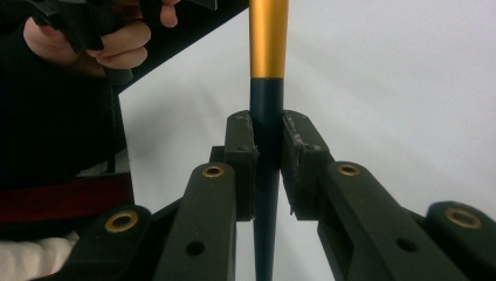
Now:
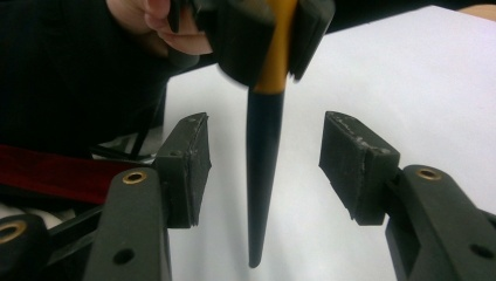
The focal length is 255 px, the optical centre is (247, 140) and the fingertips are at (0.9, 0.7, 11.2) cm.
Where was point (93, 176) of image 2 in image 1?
[76, 195]
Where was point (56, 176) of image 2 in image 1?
[44, 204]
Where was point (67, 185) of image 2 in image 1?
[56, 209]
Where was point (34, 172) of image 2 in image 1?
[24, 207]
